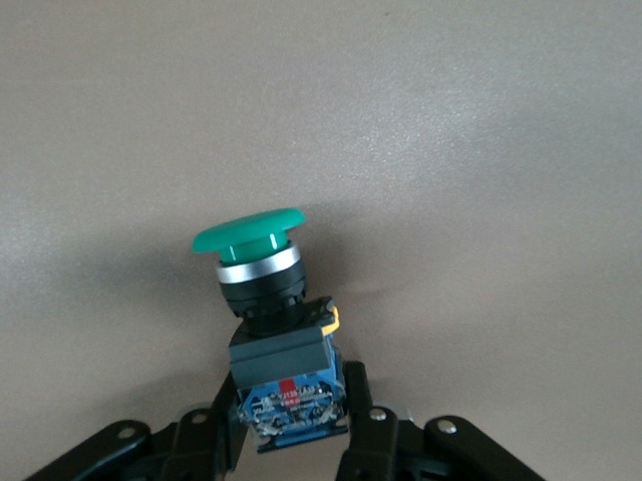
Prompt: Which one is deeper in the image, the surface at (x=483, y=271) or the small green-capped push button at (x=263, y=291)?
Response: The surface at (x=483, y=271)

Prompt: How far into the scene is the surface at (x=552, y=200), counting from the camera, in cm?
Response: About 14.7 centimeters

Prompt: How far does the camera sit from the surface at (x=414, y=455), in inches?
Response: About 4.1 inches

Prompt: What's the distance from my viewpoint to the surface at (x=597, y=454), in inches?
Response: About 6.2 inches

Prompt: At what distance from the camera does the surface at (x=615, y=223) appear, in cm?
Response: About 14.8 centimeters

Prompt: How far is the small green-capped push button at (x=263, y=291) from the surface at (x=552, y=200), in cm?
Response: About 11.3 centimeters

